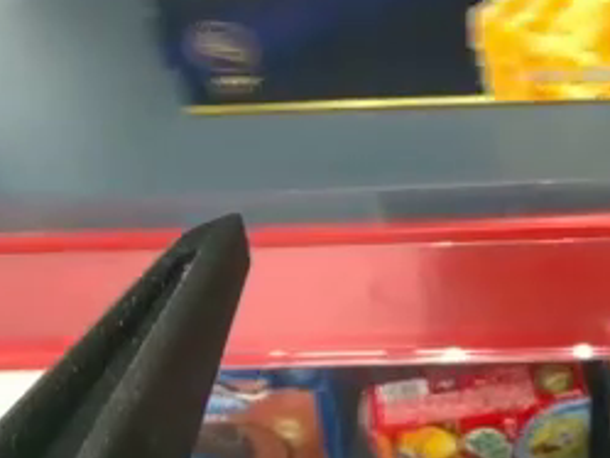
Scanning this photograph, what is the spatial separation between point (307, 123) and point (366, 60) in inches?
0.96

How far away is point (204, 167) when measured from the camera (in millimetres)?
222

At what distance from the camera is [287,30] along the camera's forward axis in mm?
215

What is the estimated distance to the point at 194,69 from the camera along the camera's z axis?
0.748 feet

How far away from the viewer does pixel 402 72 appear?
217mm

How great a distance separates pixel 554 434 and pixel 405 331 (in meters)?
0.34

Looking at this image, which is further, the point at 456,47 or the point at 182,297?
the point at 456,47

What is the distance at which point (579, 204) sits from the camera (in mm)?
188

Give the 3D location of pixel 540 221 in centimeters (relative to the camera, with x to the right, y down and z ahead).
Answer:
(5.7, -0.2, 18.9)

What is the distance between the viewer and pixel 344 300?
0.21 metres

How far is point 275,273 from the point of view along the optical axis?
207mm

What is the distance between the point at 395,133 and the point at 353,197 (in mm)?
30

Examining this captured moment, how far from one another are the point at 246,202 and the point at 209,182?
0.02 metres

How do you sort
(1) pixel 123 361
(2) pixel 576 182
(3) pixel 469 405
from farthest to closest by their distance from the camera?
(3) pixel 469 405, (2) pixel 576 182, (1) pixel 123 361

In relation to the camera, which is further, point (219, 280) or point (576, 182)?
point (576, 182)

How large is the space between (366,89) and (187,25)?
1.86 inches

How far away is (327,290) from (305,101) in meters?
0.06

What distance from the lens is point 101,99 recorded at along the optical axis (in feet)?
0.82

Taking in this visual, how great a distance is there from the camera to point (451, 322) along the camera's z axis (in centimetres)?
20.2

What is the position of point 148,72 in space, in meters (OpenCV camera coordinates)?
(-0.044, -0.046, 0.258)

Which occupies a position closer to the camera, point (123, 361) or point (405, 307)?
point (123, 361)

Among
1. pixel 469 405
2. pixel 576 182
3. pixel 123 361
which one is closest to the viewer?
pixel 123 361

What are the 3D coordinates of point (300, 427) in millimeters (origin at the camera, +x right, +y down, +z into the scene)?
(-2, 130, 530)
